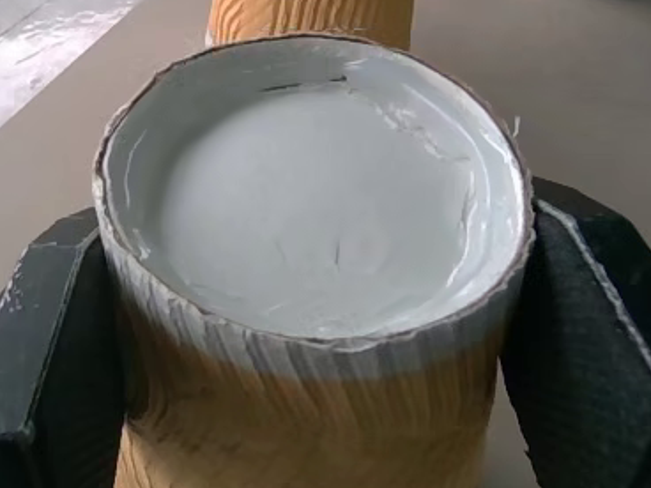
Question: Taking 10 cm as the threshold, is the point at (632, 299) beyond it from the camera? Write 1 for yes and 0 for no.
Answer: 0

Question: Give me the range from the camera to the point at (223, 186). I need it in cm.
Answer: 8.7 cm.

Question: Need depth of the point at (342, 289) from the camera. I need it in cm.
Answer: 7.8 cm.

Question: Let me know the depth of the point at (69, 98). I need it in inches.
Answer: 8.5 in.

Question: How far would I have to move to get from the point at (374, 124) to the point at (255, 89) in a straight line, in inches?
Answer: 0.7 in.

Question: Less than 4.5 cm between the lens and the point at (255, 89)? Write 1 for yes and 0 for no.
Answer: 0

